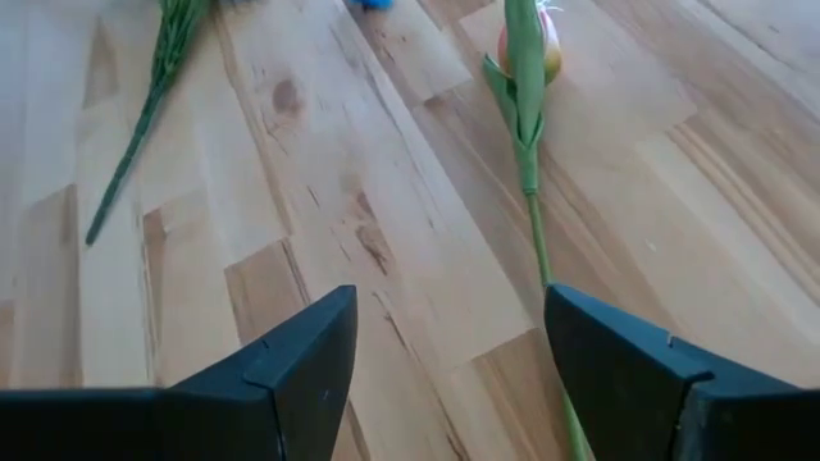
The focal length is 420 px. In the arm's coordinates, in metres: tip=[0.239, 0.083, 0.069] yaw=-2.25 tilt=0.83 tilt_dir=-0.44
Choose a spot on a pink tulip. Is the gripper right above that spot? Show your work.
Pink tulip: at (525, 58)
Going straight down, the gripper lands at: (491, 354)
Offset right in the image ≈ 0.029 m
Offset up in the image ≈ 0.138 m
Image right, in the arm's axes = (cos(yaw), sin(yaw)) = (cos(-2.25), sin(-2.25)) = (-0.628, -0.778)
Image up, in the arm's axes = (-sin(yaw), cos(yaw)) = (0.778, -0.628)
Move = offset right * image right + offset up * image up = 0.029 * (-0.628, -0.778) + 0.138 * (0.778, -0.628) = (0.089, -0.109) m
Goal = tip + move = (0.239, 0.083) + (0.089, -0.109) = (0.328, -0.026) m
Distance to move = sqrt(0.089^2 + (-0.109)^2) = 0.141 m
Lined up (within 0.02 m)? 0.141 >= 0.02, so no
